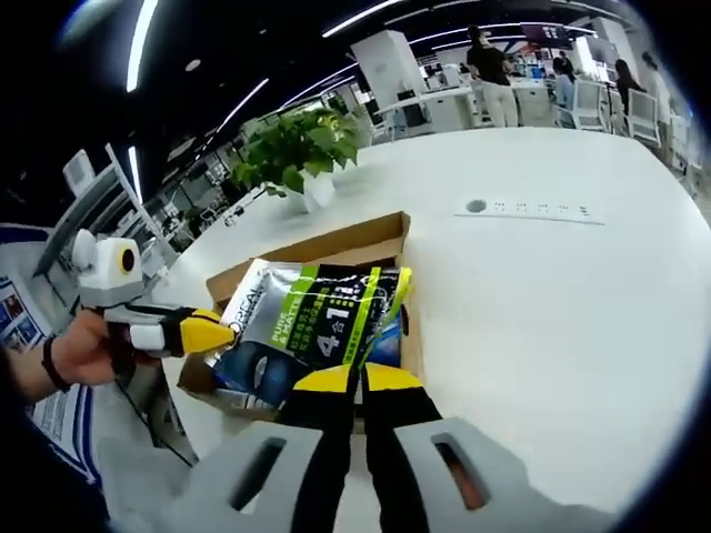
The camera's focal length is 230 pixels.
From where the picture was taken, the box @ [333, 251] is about 16 in away.
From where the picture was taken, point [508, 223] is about 12 in away.
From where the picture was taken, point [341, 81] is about 179 in away.
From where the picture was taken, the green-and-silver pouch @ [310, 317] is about 6 in away.
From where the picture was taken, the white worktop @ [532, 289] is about 9 in away.
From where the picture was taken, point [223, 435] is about 9 in away.
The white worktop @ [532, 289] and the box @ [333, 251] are 12 in apart.
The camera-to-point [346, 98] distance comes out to 190 in.
